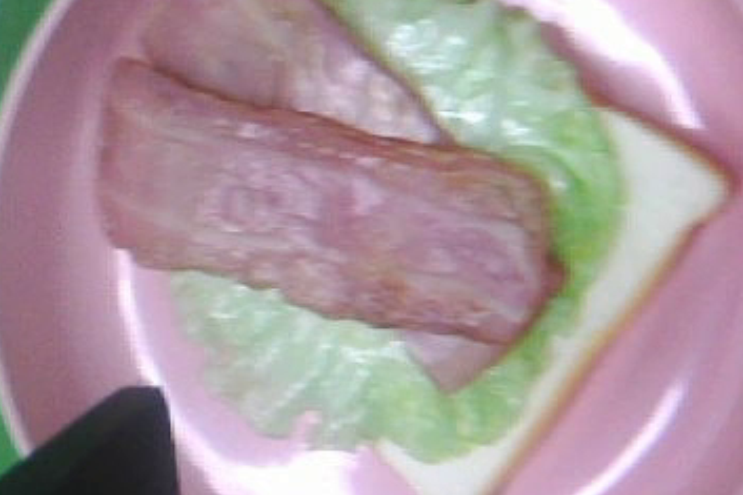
[request] Could you tell me how far to the left or right the lettuce is from the fingers, in centimeters?
[reply] 0.4 centimeters left
[request] Is the bacon strip at (373,228) positioned less than 29 centimeters from the arm's fingertips?
[reply] yes
[request] In the gripper frame, how far must I translate up or down so I'm aligned with the lettuce, in centimeters?
[reply] 0.8 centimeters up
[request] What distance along the pointing axis separates the jaws from the lettuce, in centimeters?
[reply] 13.9 centimeters
